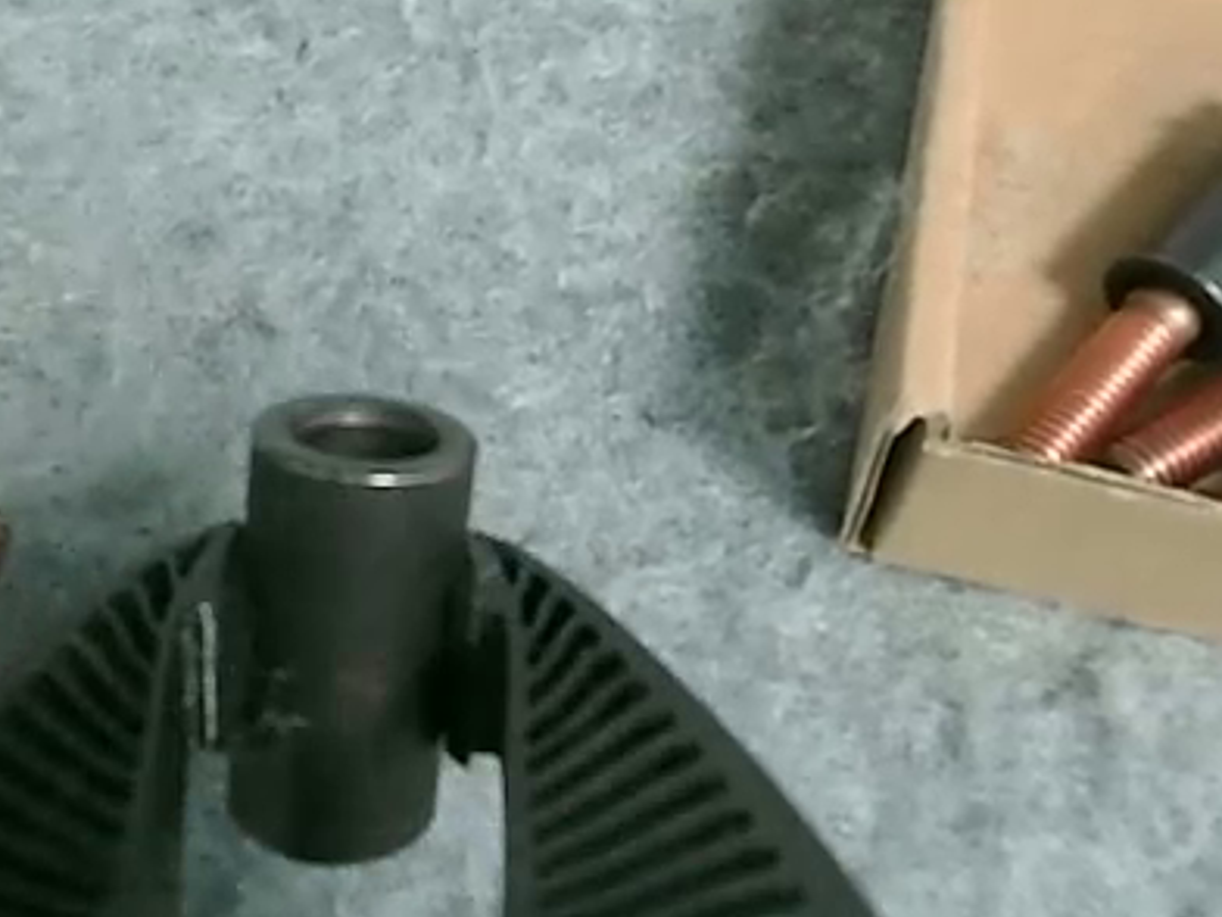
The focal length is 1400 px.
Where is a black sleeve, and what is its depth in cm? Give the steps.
Pixel: (360, 725)
Endpoints: (317, 861), (366, 402)
Size in pixels = sqrt((366 - 317)**2 + (861 - 402)**2) = 462 px
Actual size ~ 4.1 cm
Distance = focal length * actual size / size in pixels = 1400 * 4.1 / 462 = 12.4 cm
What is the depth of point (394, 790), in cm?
12.5
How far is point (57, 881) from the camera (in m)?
0.084
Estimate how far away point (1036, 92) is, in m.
0.204
